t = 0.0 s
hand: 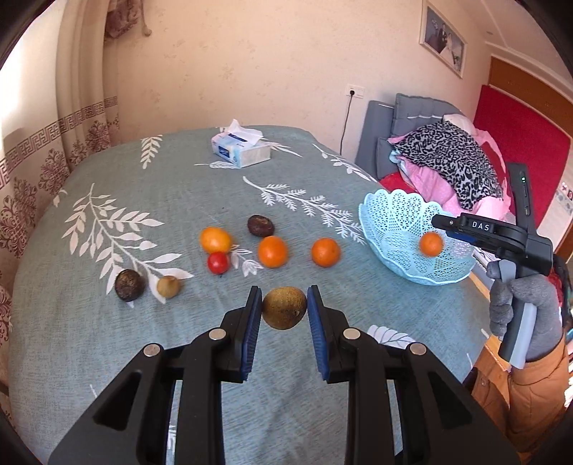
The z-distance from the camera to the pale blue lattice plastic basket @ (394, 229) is 376 millimeters.
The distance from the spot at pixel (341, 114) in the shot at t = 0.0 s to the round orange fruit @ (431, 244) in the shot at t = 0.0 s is 1475 millimeters.
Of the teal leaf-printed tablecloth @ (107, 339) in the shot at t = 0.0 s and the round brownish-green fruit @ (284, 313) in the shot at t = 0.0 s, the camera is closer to the round brownish-green fruit.
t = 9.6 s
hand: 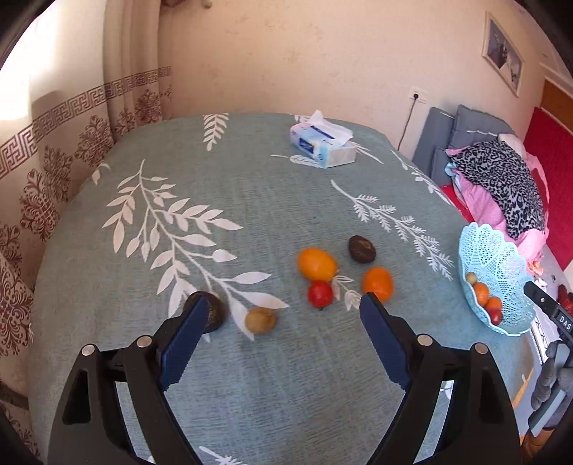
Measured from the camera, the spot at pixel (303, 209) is 331 millimeters away.
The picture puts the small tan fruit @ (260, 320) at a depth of 190 millimeters.
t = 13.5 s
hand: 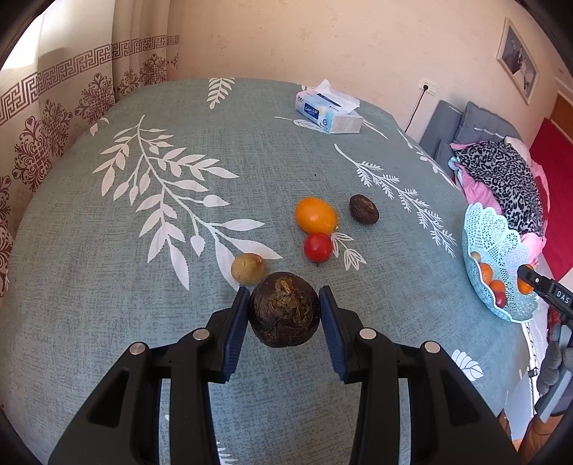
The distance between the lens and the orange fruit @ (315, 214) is 211 millimeters.
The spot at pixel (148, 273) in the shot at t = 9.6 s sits 220 millimeters from the camera.
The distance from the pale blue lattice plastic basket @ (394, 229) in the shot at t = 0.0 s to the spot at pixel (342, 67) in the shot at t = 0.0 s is 1401 millimeters.
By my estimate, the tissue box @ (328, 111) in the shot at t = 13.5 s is 363 millimeters from the camera.
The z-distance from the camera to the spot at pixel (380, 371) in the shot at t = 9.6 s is 179 millimeters.
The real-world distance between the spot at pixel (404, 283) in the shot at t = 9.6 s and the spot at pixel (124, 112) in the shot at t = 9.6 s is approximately 756 millimeters.
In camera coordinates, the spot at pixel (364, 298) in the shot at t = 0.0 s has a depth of 262 millimeters.
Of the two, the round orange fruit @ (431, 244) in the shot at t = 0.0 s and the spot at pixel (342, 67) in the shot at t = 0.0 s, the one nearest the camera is the round orange fruit @ (431, 244) in the shot at t = 0.0 s.
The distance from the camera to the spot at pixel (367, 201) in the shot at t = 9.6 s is 368 millimeters.
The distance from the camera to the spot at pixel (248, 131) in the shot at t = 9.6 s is 473 millimeters.
